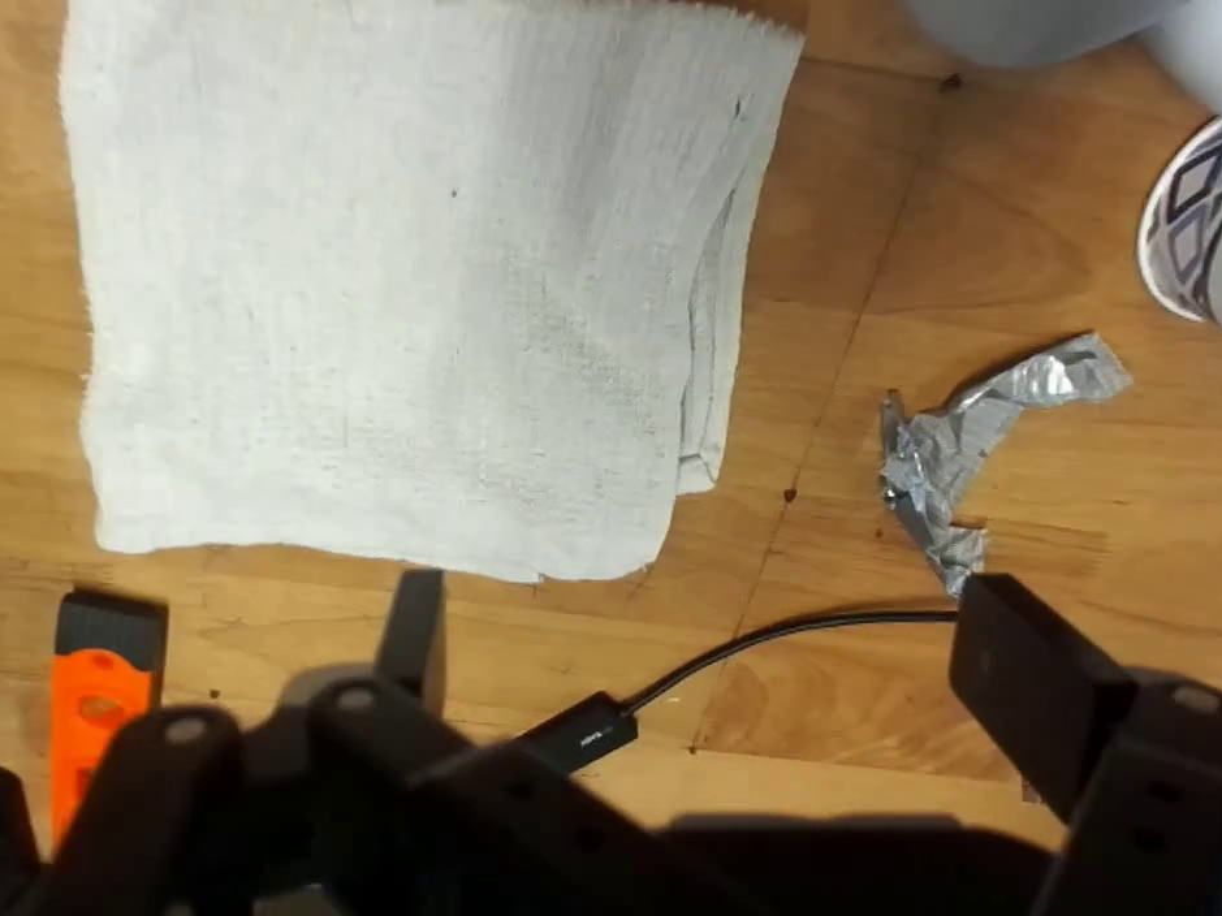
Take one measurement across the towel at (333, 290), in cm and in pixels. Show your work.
Physical span ≈ 21.8 cm
Edges: (86, 290), (741, 290)
Span in pixels = 741 − 86 = 655 px
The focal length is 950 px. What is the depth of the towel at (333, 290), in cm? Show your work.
Depth = focal length × physical span ÷ span in pixels = 950 × 21.8 ÷ 655 = 31.6 cm
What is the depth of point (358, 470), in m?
0.36
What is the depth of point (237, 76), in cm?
28.3
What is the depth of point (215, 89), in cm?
28.5
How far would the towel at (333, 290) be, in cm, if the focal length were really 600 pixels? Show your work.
Depth = focal length × physical span ÷ span in pixels = 600 × 21.8 ÷ 655 = 20.0 cm
